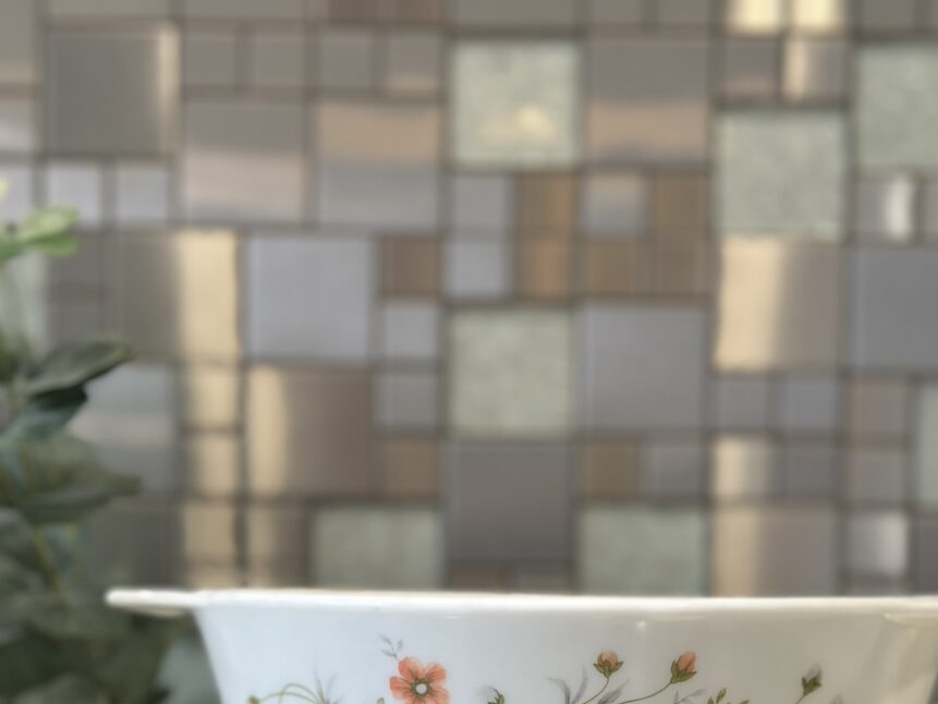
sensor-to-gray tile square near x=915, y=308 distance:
81cm
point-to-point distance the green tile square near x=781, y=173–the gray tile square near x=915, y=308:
7cm
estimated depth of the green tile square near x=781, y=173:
82cm
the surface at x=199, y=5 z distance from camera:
82cm
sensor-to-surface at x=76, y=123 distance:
82cm
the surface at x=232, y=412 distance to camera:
82cm
